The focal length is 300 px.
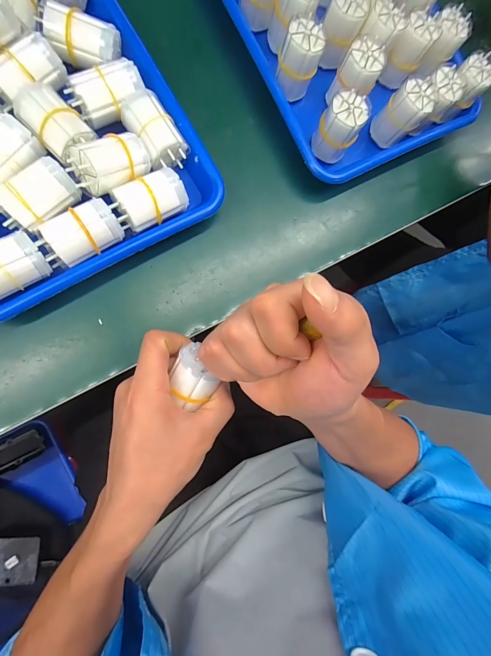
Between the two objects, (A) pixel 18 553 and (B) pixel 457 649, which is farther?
(A) pixel 18 553

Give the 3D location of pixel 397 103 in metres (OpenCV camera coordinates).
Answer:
(0.154, -0.226, 0.305)

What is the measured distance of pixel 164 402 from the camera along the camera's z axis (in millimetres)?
209

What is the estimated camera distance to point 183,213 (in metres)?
0.281

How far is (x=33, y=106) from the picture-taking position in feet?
0.802

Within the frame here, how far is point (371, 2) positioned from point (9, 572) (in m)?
0.892

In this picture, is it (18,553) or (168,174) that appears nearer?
(168,174)

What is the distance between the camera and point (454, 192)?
15.01 inches

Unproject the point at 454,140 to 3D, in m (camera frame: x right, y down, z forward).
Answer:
(0.266, -0.239, 0.385)

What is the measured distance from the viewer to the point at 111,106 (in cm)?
26.7

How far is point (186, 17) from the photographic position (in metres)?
0.313

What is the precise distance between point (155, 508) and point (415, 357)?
0.605 metres

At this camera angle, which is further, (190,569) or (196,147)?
(190,569)

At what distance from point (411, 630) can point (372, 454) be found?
0.113 m

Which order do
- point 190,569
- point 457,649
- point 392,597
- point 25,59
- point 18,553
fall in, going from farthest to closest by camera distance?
point 18,553, point 190,569, point 25,59, point 392,597, point 457,649

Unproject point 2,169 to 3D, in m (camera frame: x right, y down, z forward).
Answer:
(-0.192, -0.125, 0.238)

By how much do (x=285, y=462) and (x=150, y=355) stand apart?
26.4 centimetres

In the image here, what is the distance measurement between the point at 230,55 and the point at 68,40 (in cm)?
15.8

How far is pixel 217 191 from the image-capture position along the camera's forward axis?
28.6cm

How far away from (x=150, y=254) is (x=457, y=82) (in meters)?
0.357

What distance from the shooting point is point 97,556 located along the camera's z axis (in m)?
0.209

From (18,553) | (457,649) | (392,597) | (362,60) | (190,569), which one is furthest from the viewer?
(18,553)

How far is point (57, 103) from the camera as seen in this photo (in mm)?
248
